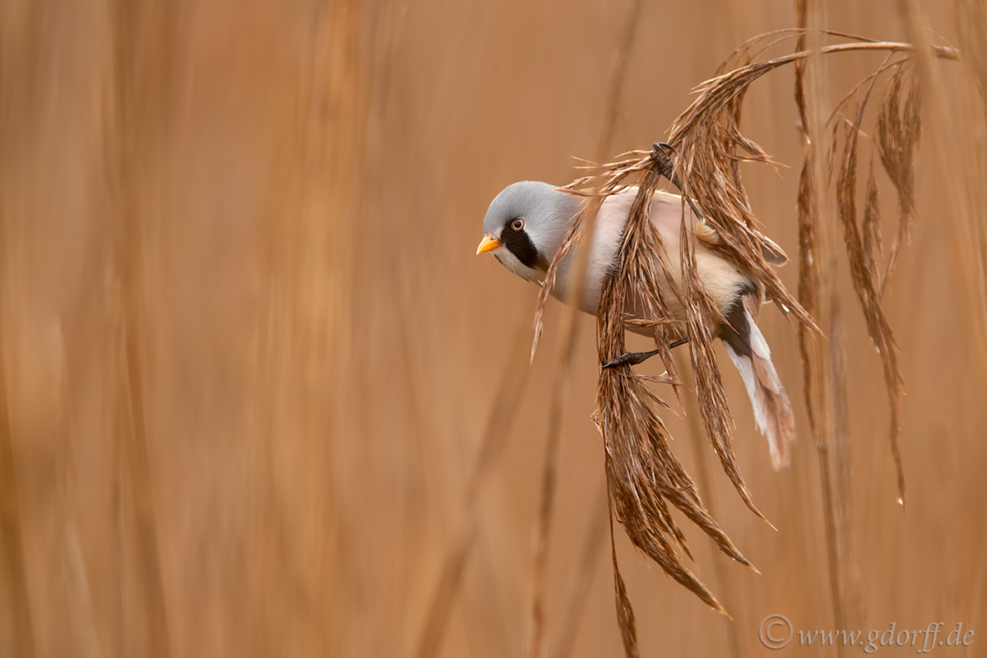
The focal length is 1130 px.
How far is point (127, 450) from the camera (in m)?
0.390
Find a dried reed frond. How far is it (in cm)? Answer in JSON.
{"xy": [739, 242], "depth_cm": 35.0}
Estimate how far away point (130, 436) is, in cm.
39.0
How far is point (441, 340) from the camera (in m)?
0.532
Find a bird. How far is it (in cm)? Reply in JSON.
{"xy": [729, 284], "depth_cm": 40.3}
